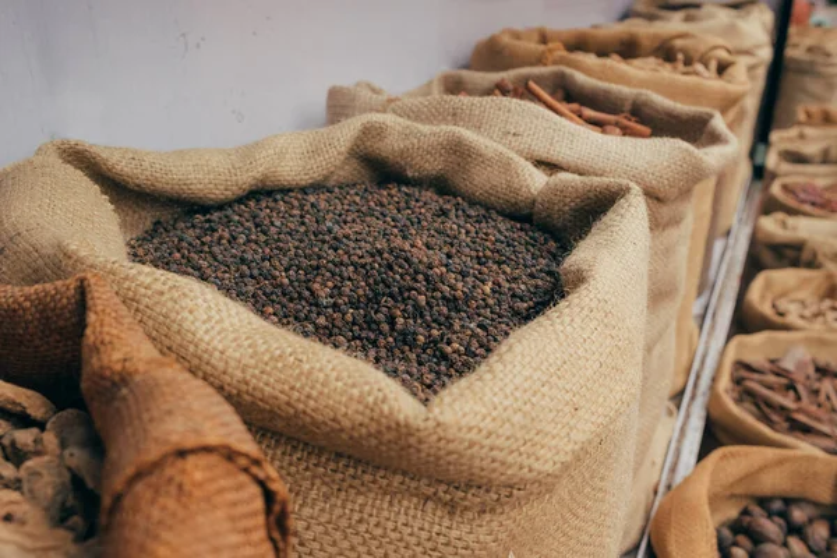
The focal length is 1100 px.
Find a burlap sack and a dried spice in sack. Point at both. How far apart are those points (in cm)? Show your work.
Burlap sack: pixel (596, 159), depth ≈ 81.8 cm
Dried spice in sack: pixel (373, 272), depth ≈ 68.7 cm
Offset across the image ≈ 18.1 cm
Depth offset = 81.8 - 68.7 = 13.1 cm
Straight-line distance = sqrt(offset across the image^2 + depth offset^2) = sqrt(18.1^2 + 13.1^2) = 22.3 cm
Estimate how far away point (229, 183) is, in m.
0.747
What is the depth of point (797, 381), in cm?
104.4
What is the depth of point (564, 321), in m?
0.614
